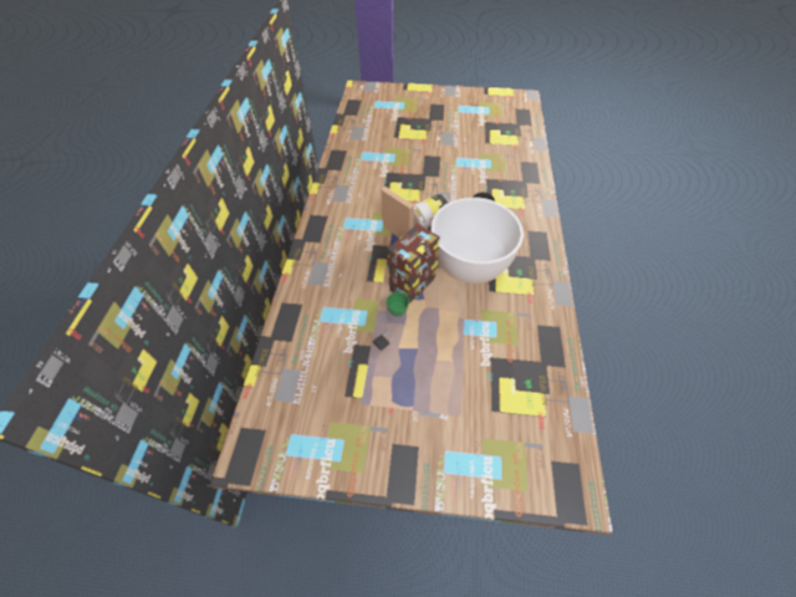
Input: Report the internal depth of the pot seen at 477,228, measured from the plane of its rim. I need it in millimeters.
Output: 97 millimetres
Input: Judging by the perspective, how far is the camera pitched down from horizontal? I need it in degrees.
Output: 55 deg
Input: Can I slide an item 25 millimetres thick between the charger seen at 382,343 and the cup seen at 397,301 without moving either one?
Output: yes
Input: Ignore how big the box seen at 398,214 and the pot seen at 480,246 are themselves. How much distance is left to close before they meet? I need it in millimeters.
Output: 53 millimetres
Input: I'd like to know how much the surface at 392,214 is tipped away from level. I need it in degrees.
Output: 90 deg
